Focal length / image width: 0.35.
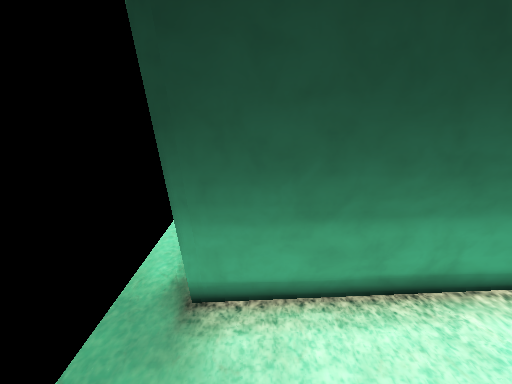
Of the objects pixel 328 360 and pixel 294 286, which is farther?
pixel 294 286

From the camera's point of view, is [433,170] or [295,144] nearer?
[295,144]

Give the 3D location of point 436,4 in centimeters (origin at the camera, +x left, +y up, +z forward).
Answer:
(-75.2, 78.1, 79.6)

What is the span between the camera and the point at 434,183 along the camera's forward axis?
3.626 ft

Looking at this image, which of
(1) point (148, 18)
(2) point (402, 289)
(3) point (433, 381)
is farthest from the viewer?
(2) point (402, 289)

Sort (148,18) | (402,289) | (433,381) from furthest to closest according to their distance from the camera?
(402,289)
(433,381)
(148,18)

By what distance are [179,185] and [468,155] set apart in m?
1.603

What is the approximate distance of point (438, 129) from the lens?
0.990 meters

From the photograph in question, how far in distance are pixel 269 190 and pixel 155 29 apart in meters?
0.892

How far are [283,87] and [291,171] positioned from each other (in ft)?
1.364

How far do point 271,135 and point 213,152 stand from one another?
31.6 centimetres

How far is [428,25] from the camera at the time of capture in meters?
0.822

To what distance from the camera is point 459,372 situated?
101.1cm

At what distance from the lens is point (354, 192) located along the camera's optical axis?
1.115m

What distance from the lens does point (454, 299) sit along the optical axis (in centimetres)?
139.4

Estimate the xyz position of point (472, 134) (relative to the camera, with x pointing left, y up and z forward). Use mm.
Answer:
(-1137, 302, 1003)

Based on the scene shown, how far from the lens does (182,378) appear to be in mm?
1021

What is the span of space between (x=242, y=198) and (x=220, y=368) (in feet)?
3.108

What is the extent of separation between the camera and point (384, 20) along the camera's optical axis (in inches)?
31.98

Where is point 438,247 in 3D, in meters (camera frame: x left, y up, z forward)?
(-1.227, -0.373, 1.284)

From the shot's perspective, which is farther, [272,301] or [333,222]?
[272,301]

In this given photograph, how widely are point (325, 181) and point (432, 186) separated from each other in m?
0.634

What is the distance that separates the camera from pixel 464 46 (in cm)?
85.4
